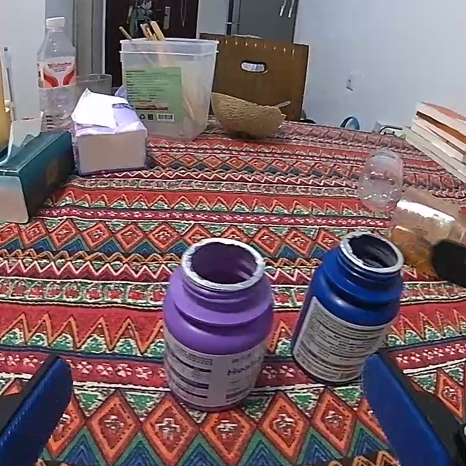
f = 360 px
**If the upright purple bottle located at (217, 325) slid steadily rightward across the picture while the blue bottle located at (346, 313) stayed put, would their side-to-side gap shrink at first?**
Yes

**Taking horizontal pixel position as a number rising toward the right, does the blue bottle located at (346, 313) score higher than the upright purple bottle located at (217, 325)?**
Yes

